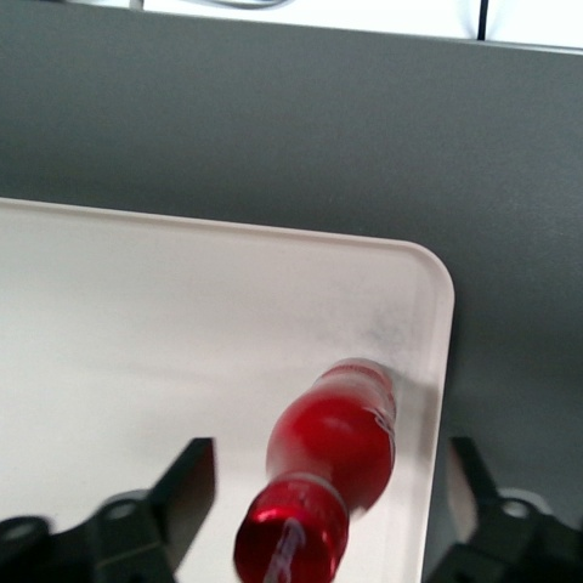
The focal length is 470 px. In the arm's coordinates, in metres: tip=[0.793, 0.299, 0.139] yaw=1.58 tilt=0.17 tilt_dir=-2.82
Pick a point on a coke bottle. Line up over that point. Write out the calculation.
Coke bottle: pixel (332, 469)
Going straight down, the gripper lands at: (326, 452)
Gap right in the picture ≈ 0.001 m
Gap up in the picture ≈ -0.005 m
Picture right, in the arm's axes = (cos(yaw), sin(yaw)) = (cos(1.58), sin(1.58)) = (-0.009, 1.000)
Picture up, in the arm's axes = (-sin(yaw), cos(yaw)) = (-1.000, -0.009)
Move = gap right · picture right + gap up · picture up = 0.001 · (-0.009, 1.000) + (-0.005) · (-1.000, -0.009) = (0.005, 0.001) m
New position = tip + move = (0.793, 0.299) + (0.005, 0.001) = (0.798, 0.300) m
Length of the move = √(0.005² + 0.001²) = 0.005 m
Lined up already (within 0.02 m)? 0.005 < 0.02, so yes
